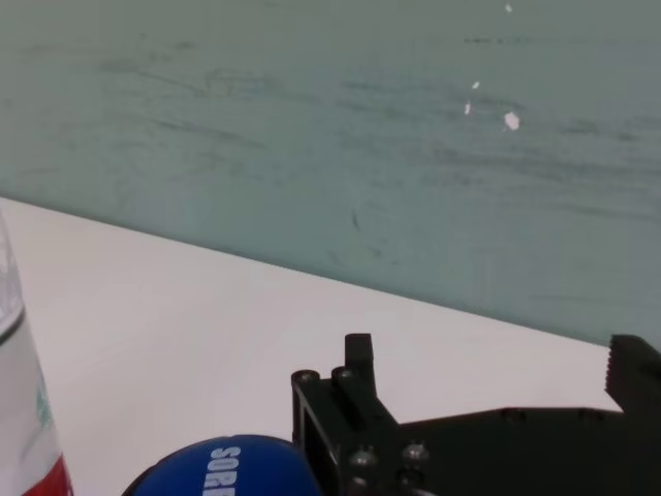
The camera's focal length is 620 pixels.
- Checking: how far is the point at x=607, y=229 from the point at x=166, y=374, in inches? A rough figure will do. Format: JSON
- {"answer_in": 10}
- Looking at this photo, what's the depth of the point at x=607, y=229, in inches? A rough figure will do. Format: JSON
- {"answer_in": 13}
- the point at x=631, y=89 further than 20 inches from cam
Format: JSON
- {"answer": false}
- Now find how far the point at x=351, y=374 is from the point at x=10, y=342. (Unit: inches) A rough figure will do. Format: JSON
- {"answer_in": 3}
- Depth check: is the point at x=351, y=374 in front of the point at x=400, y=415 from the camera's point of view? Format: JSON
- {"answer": true}
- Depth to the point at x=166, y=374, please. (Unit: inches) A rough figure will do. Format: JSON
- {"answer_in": 14}
